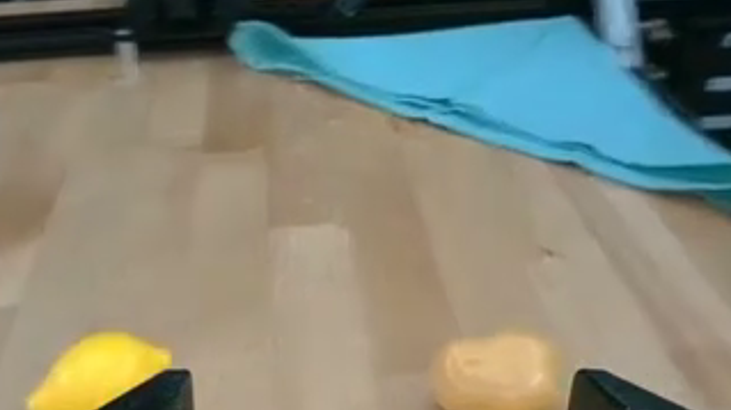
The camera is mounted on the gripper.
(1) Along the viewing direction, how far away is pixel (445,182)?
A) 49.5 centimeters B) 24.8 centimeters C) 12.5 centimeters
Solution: A) 49.5 centimeters
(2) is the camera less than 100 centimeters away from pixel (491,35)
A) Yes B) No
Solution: A) Yes
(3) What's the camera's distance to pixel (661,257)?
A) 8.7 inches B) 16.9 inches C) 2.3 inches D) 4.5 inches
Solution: B) 16.9 inches
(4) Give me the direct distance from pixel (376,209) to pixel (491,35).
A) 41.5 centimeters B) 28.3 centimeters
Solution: B) 28.3 centimeters
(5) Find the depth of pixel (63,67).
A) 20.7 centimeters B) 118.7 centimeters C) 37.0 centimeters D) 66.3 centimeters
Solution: D) 66.3 centimeters
